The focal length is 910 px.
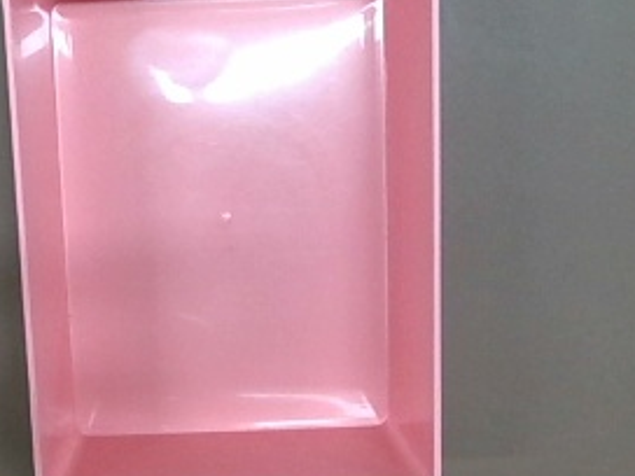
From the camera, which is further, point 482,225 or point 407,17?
point 482,225

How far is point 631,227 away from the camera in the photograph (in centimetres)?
64.6

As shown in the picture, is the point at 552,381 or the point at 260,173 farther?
the point at 552,381

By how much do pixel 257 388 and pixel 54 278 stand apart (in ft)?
0.53

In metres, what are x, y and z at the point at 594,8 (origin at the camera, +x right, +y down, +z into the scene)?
(0.178, -0.150, 0.623)

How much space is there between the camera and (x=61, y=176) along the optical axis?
59.5cm

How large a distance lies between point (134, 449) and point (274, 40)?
291 mm

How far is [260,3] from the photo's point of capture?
23.44 inches

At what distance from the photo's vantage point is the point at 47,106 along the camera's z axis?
56.7 cm

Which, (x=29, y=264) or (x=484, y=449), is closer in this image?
(x=29, y=264)

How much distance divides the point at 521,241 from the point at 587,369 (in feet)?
0.34

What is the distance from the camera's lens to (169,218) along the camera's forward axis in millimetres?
607

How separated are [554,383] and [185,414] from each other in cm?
25.8

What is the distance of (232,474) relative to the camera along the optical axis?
568 millimetres

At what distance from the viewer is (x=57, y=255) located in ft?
1.89

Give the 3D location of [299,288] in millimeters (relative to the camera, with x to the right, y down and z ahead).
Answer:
(-14, 34, 624)

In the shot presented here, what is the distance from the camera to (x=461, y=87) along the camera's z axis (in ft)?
2.03

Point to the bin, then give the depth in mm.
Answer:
(227, 467), 579 mm
